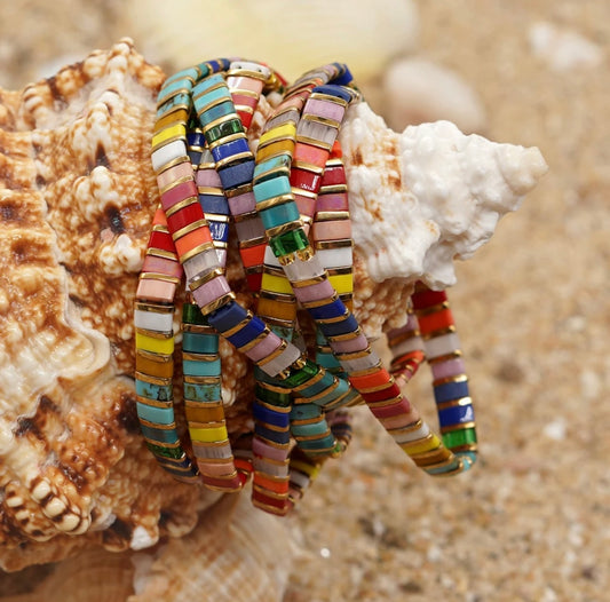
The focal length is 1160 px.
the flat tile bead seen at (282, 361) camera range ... 6.3 inches
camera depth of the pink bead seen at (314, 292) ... 6.2 inches
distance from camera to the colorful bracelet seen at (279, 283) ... 6.3 inches
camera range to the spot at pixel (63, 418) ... 6.5 inches
